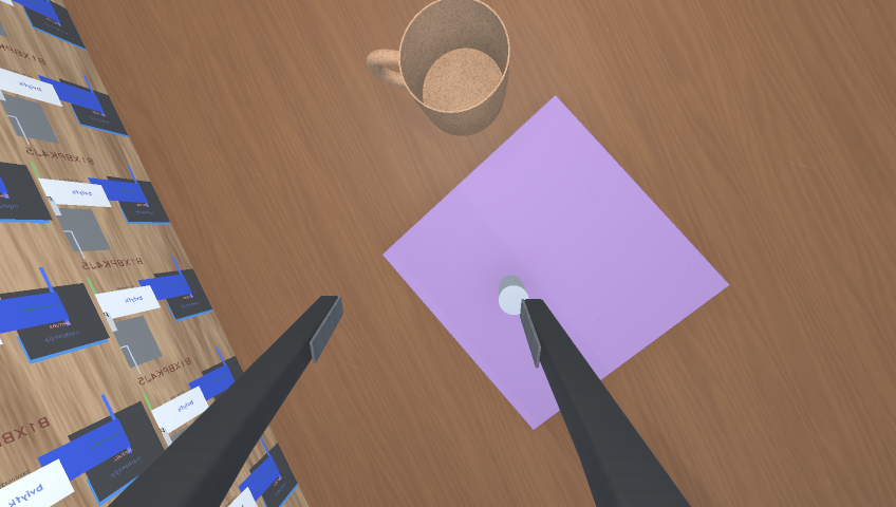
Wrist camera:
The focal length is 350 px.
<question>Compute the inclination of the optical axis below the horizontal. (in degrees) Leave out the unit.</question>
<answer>81</answer>
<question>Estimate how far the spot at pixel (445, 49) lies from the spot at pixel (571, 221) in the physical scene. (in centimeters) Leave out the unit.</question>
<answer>17.2</answer>
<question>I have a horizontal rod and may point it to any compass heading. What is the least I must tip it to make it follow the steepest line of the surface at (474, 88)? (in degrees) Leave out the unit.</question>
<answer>0</answer>
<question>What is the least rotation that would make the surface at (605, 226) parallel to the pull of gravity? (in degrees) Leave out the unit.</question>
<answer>90</answer>
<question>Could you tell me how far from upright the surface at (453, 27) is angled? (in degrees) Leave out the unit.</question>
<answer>2</answer>
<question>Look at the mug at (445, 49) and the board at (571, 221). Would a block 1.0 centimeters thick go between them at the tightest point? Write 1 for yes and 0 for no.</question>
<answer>1</answer>
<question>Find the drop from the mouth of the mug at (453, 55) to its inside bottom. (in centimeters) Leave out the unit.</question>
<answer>6.0</answer>
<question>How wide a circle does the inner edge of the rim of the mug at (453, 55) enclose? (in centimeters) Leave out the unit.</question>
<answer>7.2</answer>
